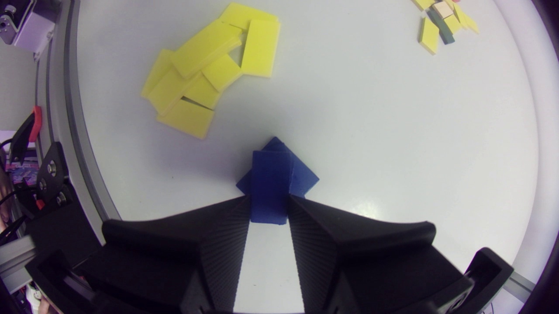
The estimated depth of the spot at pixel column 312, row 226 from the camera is 74 millimetres.
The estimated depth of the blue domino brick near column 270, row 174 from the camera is 130 millimetres.
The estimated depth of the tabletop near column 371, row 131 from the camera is 136 millimetres.
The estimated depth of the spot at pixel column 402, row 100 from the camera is 135 millimetres.
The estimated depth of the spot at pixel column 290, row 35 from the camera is 133 millimetres.
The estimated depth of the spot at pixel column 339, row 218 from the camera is 71 millimetres.
